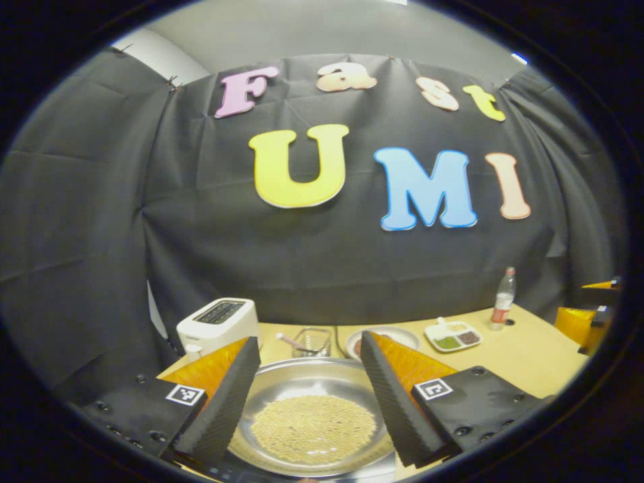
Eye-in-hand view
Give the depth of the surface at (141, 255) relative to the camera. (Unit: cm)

51.9 centimetres

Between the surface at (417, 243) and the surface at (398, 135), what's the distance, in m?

0.342 metres

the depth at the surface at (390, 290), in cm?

52.1 centimetres

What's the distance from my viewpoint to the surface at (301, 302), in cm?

53.9 centimetres

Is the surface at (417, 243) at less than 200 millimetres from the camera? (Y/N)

N

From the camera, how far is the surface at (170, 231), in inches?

21.8 inches

